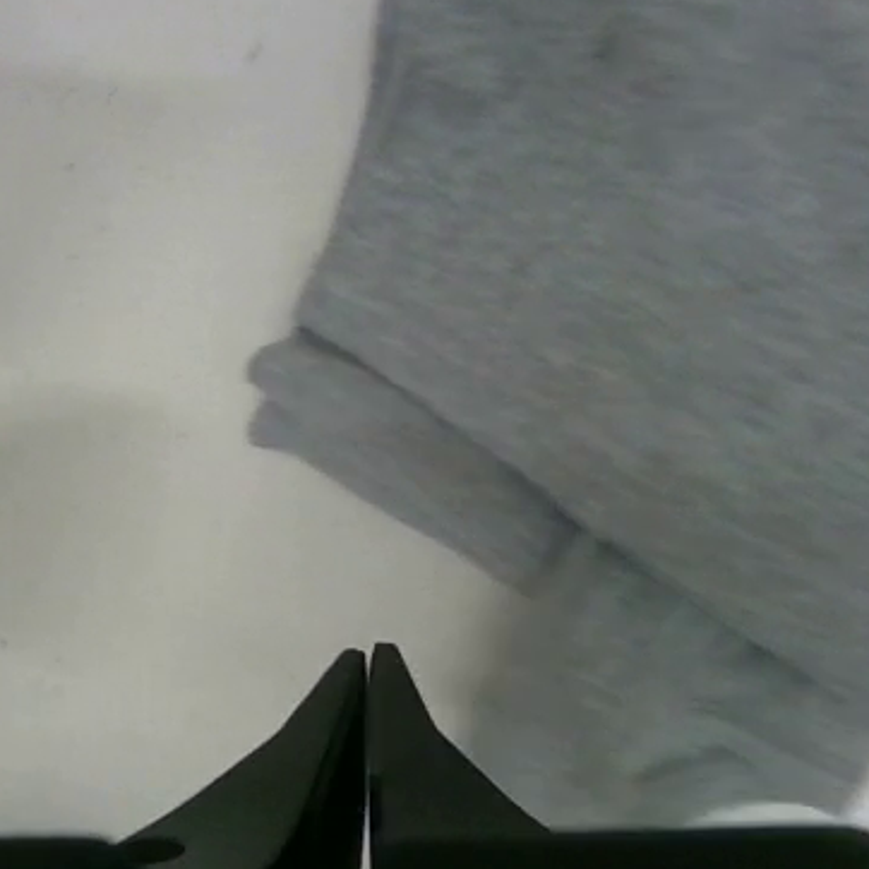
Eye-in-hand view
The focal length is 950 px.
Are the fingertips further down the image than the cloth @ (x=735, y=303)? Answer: Yes
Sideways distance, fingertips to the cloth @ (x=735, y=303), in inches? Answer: Right: 3.4 inches
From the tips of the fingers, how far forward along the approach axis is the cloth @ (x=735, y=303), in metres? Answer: About 0.108 metres
